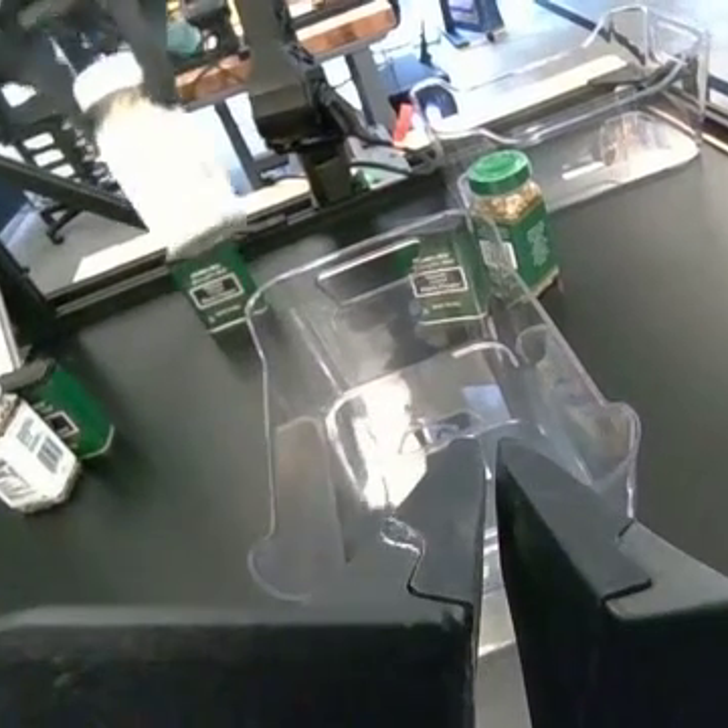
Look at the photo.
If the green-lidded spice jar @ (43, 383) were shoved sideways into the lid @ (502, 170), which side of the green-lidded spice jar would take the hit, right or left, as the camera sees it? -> right
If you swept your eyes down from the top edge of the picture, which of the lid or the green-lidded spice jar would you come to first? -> the lid
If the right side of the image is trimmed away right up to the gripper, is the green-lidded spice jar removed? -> no
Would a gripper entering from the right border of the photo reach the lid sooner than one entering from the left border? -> yes
